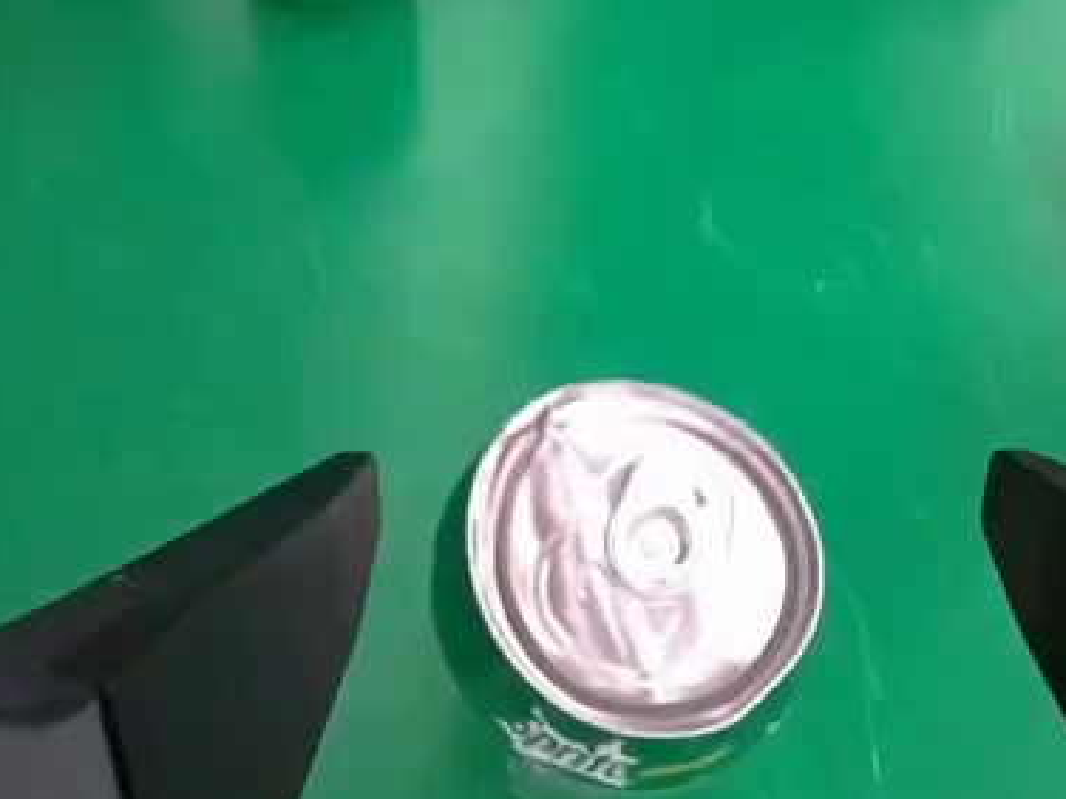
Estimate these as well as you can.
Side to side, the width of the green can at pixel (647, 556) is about 0.060 metres.
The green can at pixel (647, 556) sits 0.134 metres from the camera.
